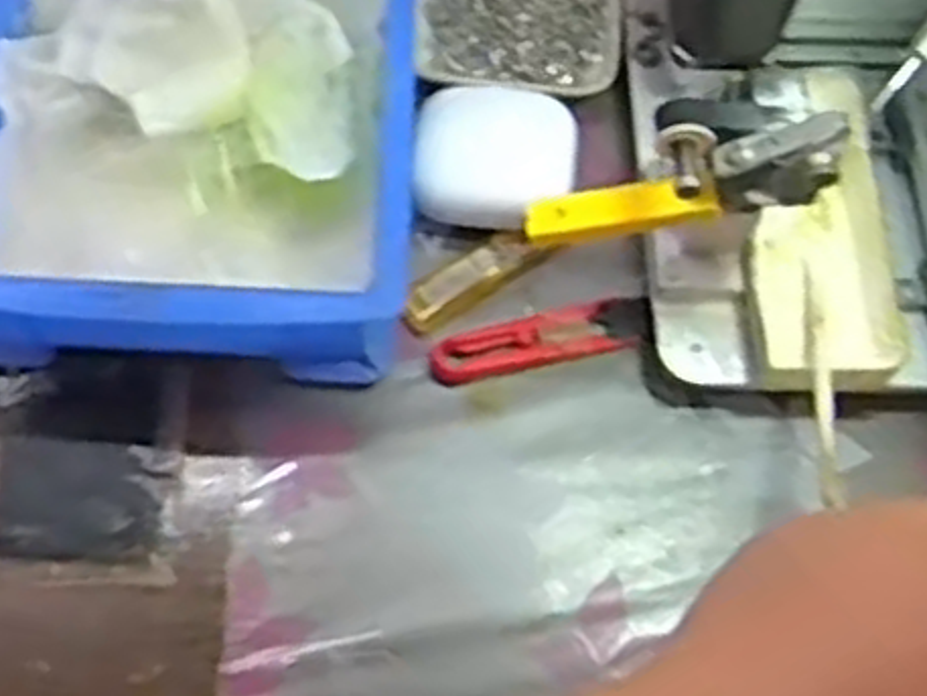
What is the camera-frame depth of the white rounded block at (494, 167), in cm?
58.1
